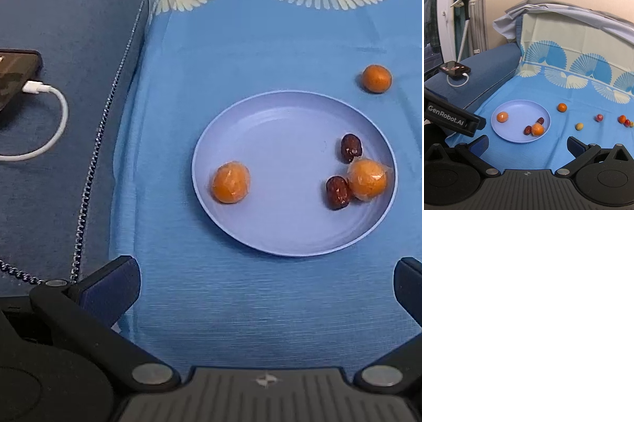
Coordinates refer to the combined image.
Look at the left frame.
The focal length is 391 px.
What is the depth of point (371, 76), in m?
0.471
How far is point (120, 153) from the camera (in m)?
0.405
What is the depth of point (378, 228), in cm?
36.1
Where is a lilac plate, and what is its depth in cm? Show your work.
Pixel: (281, 235)
Opposite edges: (192, 174), (395, 174)
Size in the image = 395 - 192 = 203 px
Physical size ≈ 20.0 cm
Depth = focal length × physical size / size in the image = 391 × 20.0 / 203 = 38.5 cm
